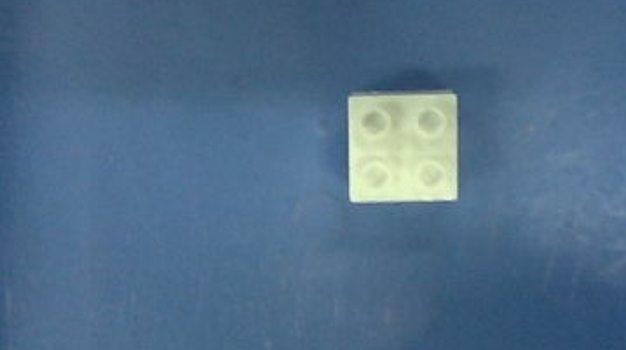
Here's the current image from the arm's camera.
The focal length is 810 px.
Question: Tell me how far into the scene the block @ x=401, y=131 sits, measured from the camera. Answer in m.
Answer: 0.28 metres

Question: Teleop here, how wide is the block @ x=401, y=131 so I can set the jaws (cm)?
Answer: 4 centimetres

